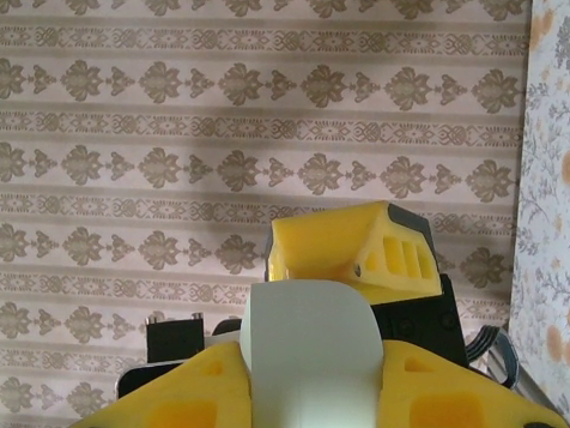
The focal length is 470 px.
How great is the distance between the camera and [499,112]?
2.343ft

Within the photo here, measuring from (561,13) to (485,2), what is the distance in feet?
0.63

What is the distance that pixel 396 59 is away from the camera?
724mm

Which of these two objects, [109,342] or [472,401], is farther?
[109,342]

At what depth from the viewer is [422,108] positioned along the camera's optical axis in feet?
2.39

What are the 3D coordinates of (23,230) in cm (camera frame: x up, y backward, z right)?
(-2.9, -84.3, -46.1)

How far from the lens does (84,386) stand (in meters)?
0.87

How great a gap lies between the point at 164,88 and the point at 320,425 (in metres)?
0.76

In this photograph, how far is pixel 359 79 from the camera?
736mm

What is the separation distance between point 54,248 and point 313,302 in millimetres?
853

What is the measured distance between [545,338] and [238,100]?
55.7 centimetres

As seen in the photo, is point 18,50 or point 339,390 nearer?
point 339,390

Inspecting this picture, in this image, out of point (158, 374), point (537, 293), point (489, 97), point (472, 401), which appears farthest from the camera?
point (489, 97)

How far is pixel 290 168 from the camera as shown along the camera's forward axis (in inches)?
30.30

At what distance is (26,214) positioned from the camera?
0.84 meters

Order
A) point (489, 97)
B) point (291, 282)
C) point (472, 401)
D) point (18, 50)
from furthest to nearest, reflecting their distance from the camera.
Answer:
point (18, 50) > point (489, 97) > point (291, 282) > point (472, 401)

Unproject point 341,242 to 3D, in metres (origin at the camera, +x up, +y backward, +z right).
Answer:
(-0.007, -0.119, 0.015)

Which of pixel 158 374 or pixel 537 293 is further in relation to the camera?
pixel 537 293

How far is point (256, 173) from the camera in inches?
30.62

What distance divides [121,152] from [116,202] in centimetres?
8.5

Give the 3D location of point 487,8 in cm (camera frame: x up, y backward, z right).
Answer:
(31.8, -69.5, 31.6)

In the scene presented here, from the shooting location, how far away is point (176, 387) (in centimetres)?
7.6

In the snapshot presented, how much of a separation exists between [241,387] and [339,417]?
0.063 feet
